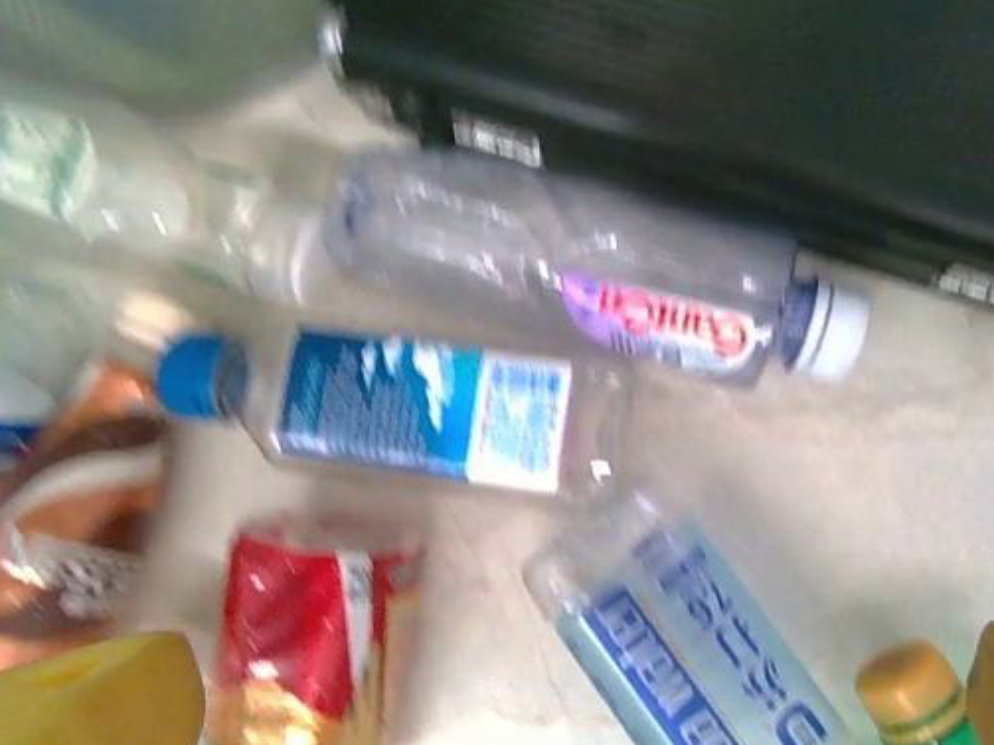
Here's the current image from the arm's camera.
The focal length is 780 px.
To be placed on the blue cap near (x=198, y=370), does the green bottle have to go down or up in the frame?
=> up
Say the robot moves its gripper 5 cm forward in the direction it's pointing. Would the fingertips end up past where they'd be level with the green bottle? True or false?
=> false
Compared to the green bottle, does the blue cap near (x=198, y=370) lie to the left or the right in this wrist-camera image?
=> left
